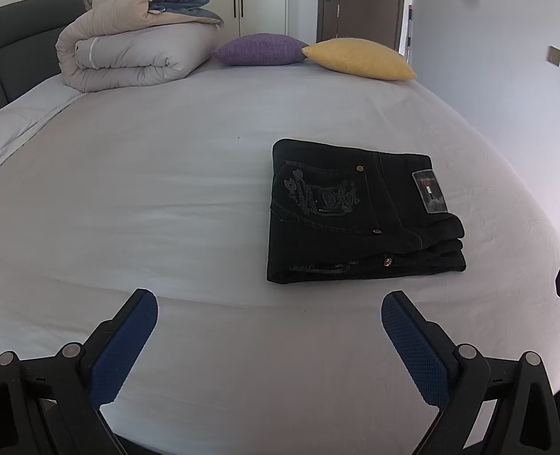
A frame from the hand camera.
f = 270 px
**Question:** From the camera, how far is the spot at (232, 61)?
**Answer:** 44.2 in

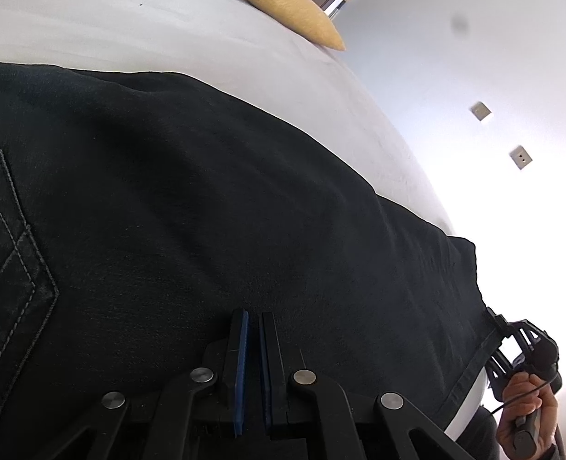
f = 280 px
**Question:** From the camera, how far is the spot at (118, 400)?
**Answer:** 2.2 in

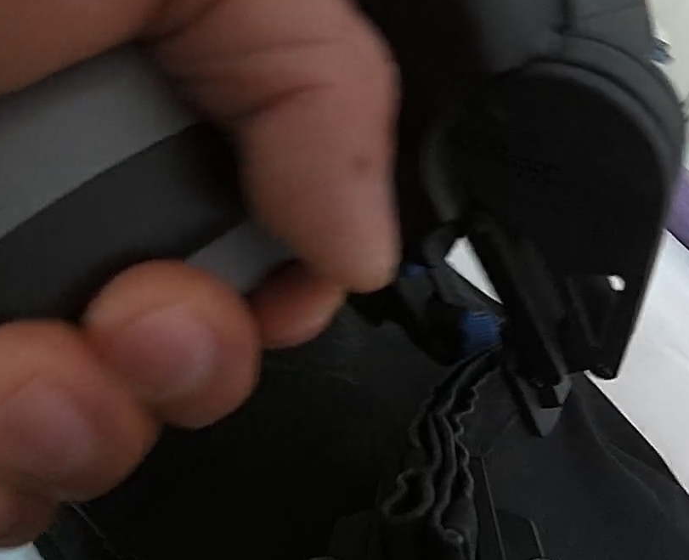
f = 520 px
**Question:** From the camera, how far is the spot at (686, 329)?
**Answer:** 19.6 in

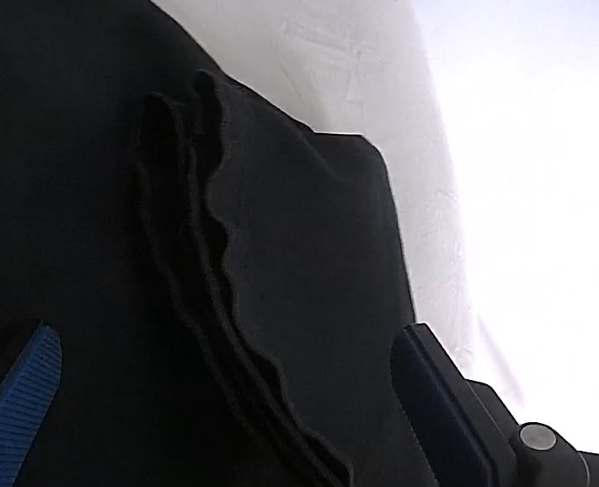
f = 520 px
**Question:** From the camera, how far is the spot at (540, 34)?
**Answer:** 59.0 in

